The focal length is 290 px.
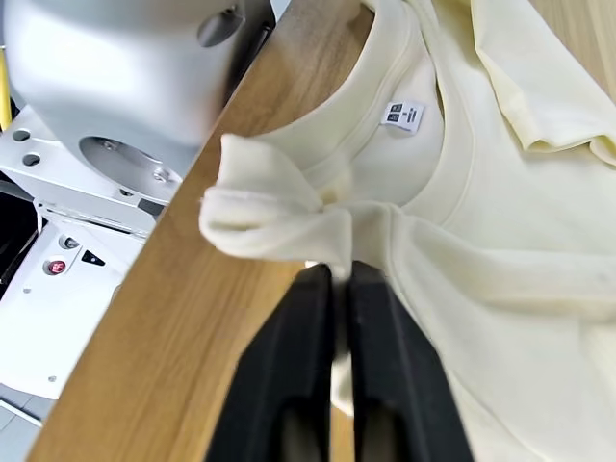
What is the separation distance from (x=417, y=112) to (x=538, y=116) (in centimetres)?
7.9

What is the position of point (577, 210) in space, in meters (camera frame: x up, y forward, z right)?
(0.020, 0.161, 0.146)

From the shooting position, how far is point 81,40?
0.111 metres

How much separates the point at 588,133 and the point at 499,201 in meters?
0.086

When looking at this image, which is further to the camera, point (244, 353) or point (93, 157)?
point (93, 157)

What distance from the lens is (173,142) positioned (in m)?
0.148

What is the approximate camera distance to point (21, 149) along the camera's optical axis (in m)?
0.201

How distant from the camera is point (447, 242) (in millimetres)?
118

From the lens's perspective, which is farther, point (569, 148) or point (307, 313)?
point (569, 148)

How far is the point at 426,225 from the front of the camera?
4.62 inches

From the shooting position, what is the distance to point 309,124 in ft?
0.414

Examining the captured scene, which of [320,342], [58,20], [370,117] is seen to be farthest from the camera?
[370,117]

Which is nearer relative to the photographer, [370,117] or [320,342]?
[320,342]

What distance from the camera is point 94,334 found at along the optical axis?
3.40 inches

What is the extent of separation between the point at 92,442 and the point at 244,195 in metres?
0.076

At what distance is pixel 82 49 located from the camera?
4.46 inches

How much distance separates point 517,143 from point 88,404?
229mm

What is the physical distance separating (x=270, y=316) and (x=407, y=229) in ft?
0.217

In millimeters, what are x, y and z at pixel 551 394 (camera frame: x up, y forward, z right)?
(-57, 112, 92)

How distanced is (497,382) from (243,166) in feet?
0.392

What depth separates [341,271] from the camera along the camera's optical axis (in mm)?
82

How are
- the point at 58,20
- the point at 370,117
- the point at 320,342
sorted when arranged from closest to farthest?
the point at 320,342 < the point at 58,20 < the point at 370,117

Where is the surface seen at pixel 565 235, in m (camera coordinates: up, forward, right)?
(0.006, 0.152, 0.131)
